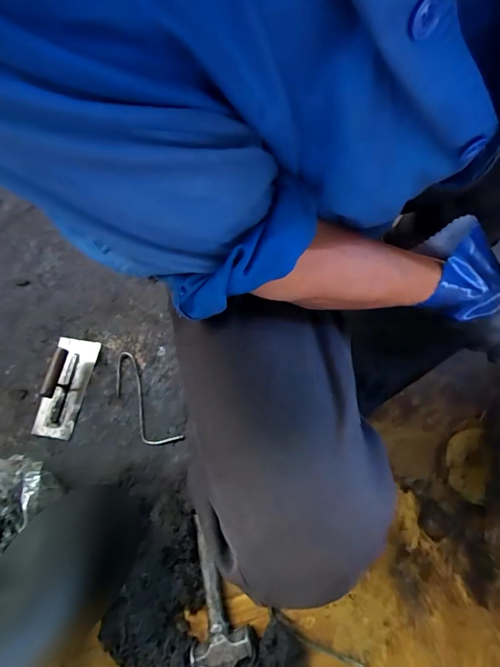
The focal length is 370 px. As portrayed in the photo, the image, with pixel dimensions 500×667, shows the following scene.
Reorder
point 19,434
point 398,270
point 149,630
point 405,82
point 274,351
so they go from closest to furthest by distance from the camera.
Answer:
point 405,82, point 274,351, point 398,270, point 149,630, point 19,434

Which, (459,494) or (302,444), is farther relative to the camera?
(459,494)

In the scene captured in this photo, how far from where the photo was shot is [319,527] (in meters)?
0.221

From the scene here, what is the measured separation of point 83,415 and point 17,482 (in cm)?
21.8

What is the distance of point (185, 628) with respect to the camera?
0.615 meters

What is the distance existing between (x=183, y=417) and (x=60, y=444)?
0.256m

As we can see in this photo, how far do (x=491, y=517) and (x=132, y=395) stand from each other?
660mm

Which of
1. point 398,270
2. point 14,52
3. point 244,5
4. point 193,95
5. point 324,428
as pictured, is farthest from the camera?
point 398,270

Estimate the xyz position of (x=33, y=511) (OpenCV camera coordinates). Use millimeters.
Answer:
(-296, 243, 513)

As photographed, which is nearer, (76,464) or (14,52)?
(14,52)

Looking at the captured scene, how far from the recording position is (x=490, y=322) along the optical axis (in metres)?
0.442

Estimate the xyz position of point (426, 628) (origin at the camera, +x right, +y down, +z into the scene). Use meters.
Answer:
(0.279, 0.468, 0.594)

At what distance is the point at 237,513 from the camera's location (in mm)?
236

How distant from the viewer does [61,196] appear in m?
0.207

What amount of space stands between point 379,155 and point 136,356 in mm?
633

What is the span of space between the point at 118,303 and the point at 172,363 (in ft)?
0.681

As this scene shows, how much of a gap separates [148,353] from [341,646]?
1.999 ft

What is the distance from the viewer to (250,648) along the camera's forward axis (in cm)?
56.9

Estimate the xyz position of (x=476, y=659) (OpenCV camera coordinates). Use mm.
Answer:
(351, 506, 581)

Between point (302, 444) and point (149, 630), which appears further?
point (149, 630)

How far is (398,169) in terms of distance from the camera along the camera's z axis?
28.5 cm

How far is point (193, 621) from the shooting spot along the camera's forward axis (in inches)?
24.55

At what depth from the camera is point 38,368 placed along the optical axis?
0.808 metres
